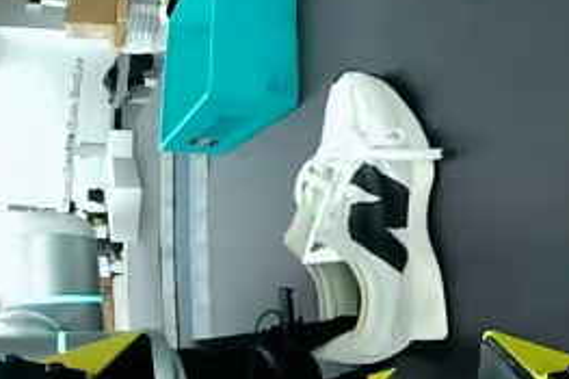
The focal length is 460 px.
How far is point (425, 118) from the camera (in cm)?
43.4
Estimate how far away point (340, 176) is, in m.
0.406
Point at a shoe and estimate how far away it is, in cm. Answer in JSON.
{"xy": [358, 234], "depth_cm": 38.1}
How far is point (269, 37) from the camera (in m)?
0.657
